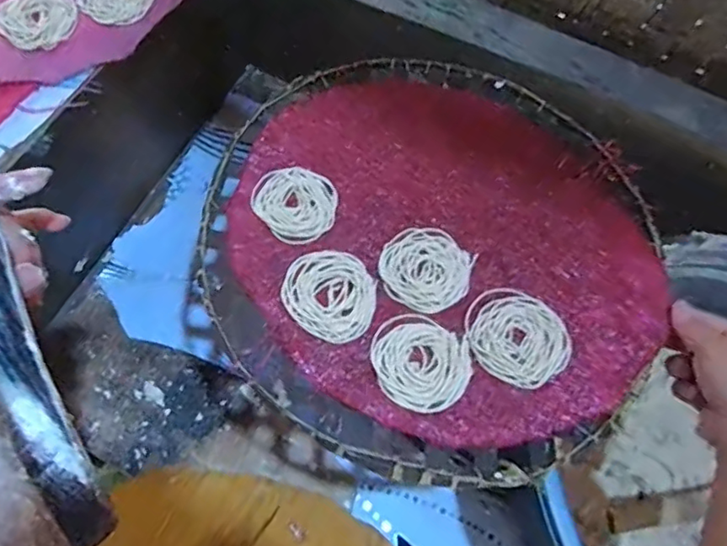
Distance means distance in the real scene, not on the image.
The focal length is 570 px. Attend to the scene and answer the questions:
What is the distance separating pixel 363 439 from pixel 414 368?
66mm

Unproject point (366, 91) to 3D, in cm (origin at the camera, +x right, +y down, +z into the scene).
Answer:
(0.1, -18.2, 56.3)

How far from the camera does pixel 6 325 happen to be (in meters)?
0.24

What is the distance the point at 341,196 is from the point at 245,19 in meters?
0.33

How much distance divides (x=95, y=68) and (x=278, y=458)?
16.88 inches

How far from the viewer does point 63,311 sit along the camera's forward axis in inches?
24.83

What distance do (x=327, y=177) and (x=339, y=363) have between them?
0.17 m

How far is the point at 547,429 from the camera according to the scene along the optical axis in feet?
1.48

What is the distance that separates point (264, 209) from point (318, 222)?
0.05 meters

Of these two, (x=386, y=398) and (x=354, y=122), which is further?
(x=354, y=122)

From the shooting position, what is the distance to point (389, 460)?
42.4 cm

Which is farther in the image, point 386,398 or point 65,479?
point 386,398

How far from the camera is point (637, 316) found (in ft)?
1.62

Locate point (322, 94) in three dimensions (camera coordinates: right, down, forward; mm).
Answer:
(-42, -176, 551)

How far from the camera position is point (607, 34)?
0.78 m

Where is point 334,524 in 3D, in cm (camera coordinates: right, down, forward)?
(-2.0, 15.2, 36.5)

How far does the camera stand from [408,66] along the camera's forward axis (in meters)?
0.58

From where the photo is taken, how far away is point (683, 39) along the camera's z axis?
2.458 ft

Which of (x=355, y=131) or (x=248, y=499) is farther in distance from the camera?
(x=355, y=131)

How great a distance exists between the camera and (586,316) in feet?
1.62

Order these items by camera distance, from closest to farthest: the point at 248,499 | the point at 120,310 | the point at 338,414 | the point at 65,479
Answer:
the point at 65,479
the point at 248,499
the point at 338,414
the point at 120,310

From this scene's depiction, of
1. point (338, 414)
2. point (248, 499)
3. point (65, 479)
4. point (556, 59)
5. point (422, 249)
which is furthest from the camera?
point (556, 59)

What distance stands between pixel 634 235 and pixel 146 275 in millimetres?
513
